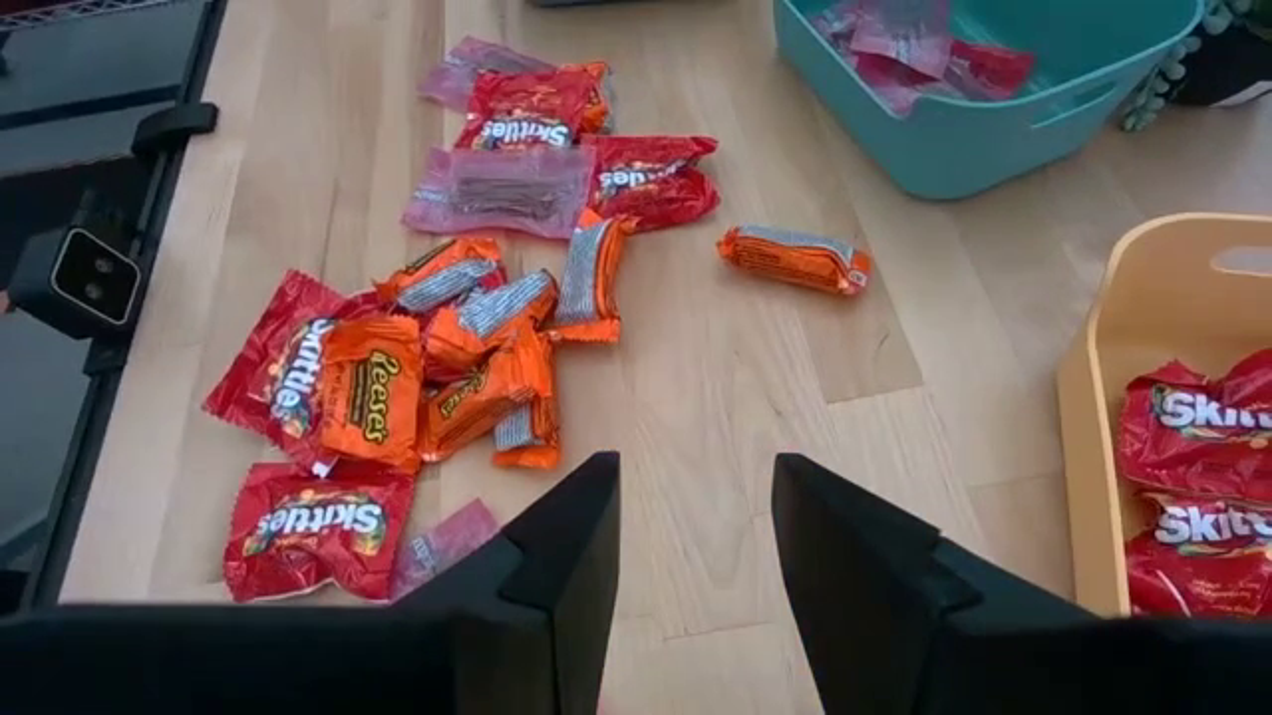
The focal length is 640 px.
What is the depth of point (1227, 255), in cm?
25.3
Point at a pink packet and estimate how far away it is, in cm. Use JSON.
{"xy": [487, 189], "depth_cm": 38.4}
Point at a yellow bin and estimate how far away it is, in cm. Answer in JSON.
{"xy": [1181, 308], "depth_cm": 26.8}
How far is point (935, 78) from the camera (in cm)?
35.8
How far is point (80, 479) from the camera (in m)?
0.328
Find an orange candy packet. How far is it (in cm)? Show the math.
Pixel: (801, 259)
Endpoints: (723, 240), (870, 275)
Size in pixels = sqrt((870 - 723)^2 + (275 - 240)^2) = 151 px
Real size: about 7.7 cm
Distance from the camera = focal length * real size / size in pixels = 640 * 7.7 / 151 = 32.6 cm
